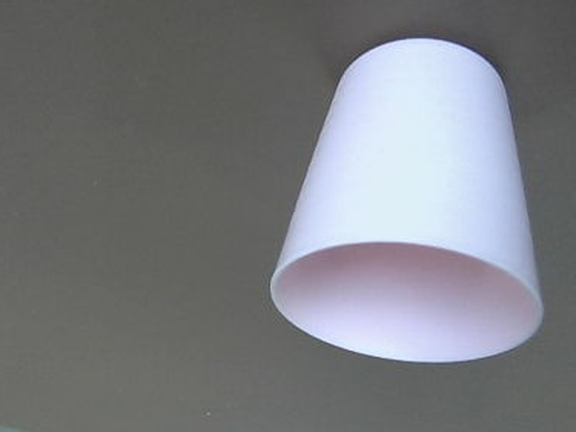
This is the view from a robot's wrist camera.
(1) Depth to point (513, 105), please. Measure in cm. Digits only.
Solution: 24.7
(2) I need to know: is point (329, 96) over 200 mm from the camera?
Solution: yes
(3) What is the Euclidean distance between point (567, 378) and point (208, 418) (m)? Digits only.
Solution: 0.327
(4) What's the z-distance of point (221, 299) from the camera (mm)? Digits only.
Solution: 422
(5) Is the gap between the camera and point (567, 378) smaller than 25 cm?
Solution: no
